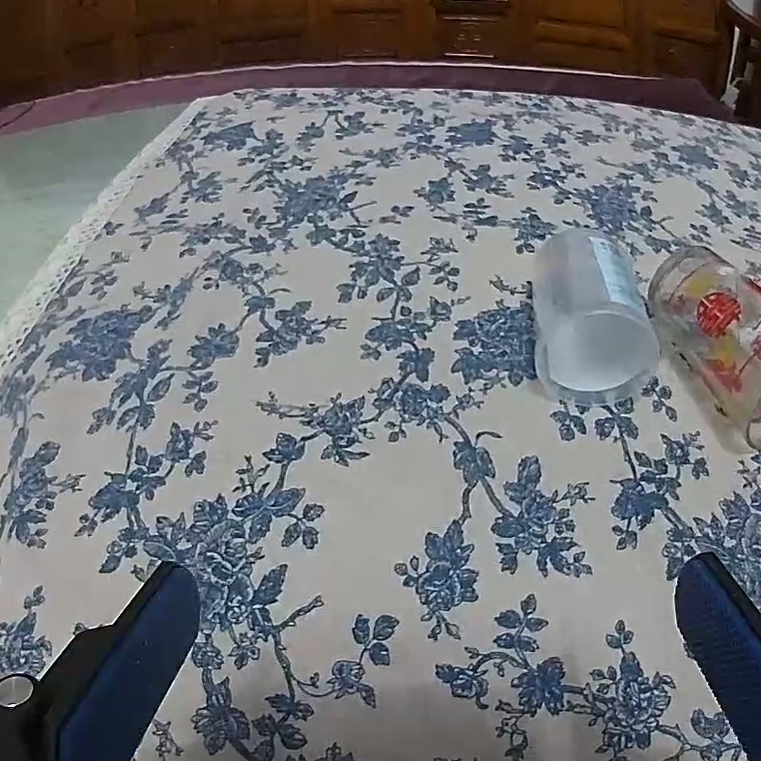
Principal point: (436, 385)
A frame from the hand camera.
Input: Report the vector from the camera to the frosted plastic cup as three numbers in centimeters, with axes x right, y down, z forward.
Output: [6.8, -3.0, 26.0]
